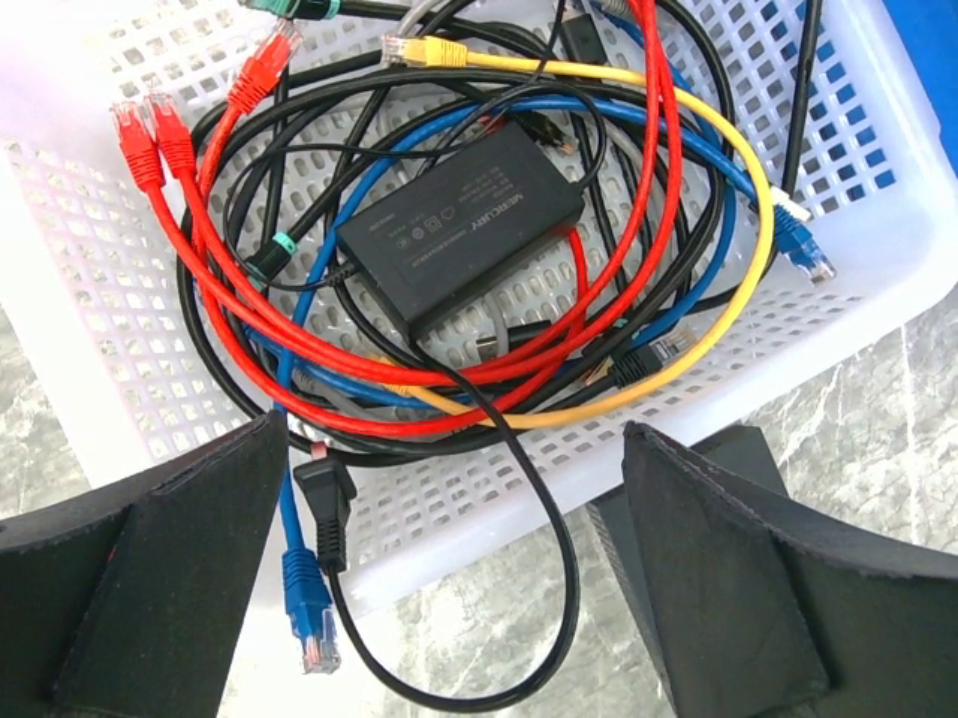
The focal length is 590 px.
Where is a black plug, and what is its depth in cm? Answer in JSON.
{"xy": [324, 479], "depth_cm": 22.2}
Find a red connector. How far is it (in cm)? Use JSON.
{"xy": [138, 145], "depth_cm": 25.4}
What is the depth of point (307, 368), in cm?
27.4
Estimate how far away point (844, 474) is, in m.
0.342
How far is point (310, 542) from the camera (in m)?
0.235
